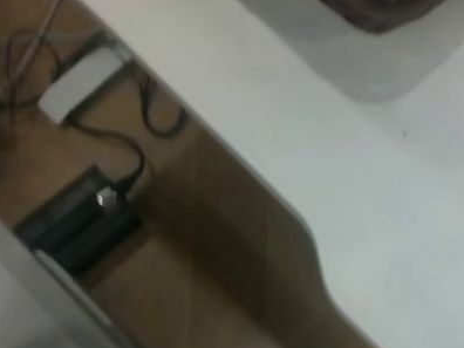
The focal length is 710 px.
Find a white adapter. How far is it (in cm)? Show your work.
Location: (81, 79)
Opposite edges: (71, 67), (93, 93)
Size in the image = sqrt((93 - 71)^2 + (93 - 67)^2) = 34 px
Real size: about 6.9 cm
Distance from the camera = focal length * real size / size in the image = 710 * 6.9 / 34 = 144.1 cm
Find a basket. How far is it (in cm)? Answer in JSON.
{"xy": [359, 14], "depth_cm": 38.6}
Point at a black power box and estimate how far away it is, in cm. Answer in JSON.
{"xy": [81, 217], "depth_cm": 131.0}
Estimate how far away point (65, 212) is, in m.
1.31
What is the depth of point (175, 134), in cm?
138.9
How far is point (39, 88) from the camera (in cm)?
142.2
